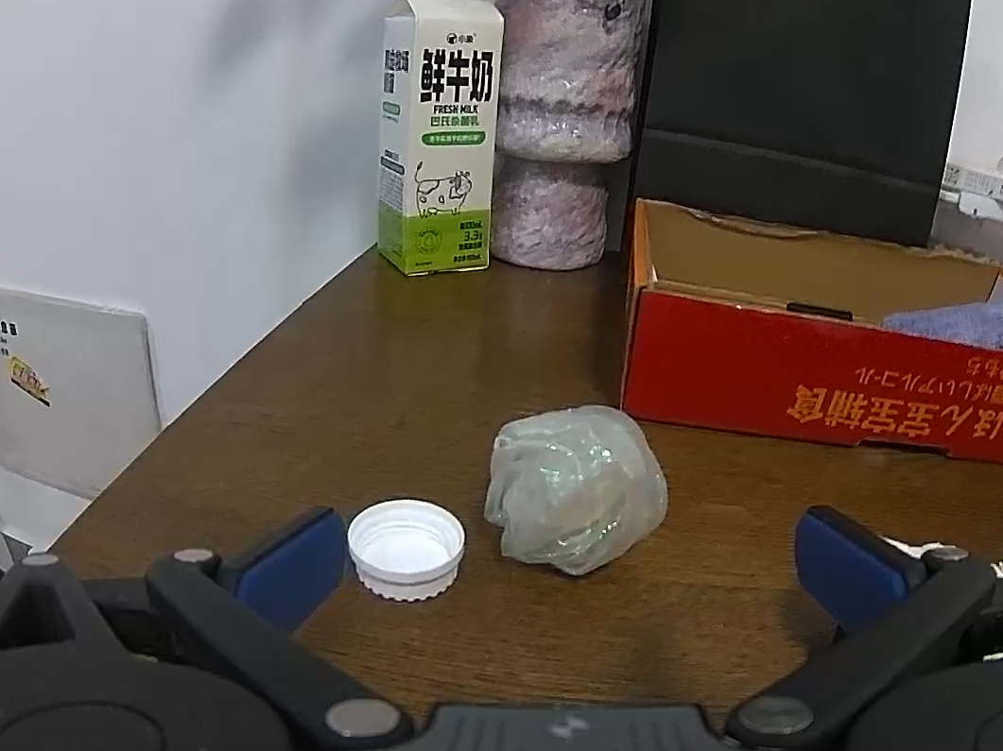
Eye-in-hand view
1. Which thirds line would the red cardboard box at (755, 329) have to cross the centre of the frame to reach: right or left?
left
2. If this image were projected onto a see-through screen, is the red cardboard box at (755, 329) on the left or right for viewers on the projector's side?
right
